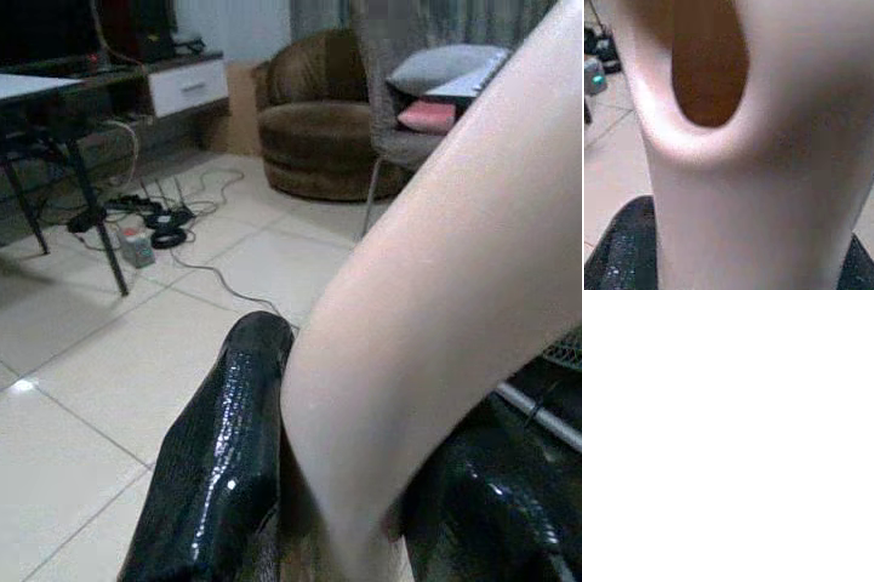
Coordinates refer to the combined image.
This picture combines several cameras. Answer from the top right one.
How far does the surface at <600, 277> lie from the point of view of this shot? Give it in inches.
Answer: ~2.5 inches
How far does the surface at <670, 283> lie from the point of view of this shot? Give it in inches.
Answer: ~2.2 inches
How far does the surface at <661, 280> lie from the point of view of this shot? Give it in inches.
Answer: ~2.3 inches
